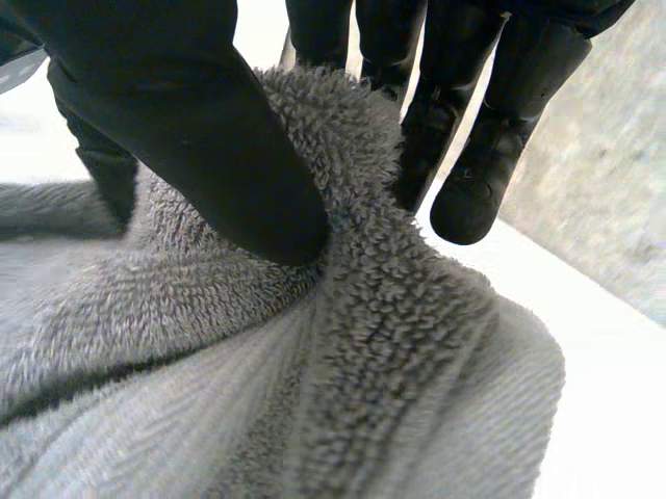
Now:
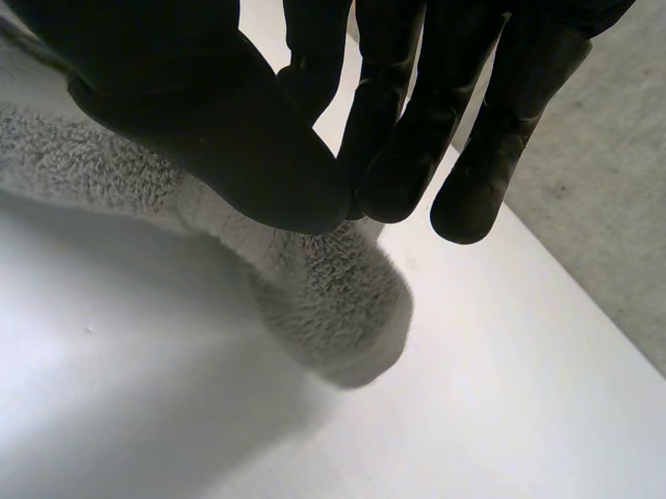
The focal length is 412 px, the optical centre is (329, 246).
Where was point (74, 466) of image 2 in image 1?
out of view
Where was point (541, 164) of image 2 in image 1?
[613, 225]
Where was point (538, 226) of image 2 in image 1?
[631, 294]
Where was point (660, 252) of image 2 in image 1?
out of view
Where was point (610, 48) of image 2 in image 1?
[657, 91]
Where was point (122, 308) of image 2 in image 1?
out of view
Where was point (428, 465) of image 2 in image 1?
out of view
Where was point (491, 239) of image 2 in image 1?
[579, 325]
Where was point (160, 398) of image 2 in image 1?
out of view
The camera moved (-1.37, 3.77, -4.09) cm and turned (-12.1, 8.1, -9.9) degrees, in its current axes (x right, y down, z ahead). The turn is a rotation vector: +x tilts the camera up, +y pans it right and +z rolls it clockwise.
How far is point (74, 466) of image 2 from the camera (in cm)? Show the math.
In image 1: out of view, so can't triangulate
Estimated depth ≈ 16.2 cm
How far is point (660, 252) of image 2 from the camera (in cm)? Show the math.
In image 1: out of view, so can't triangulate
Estimated depth ≈ 54.8 cm
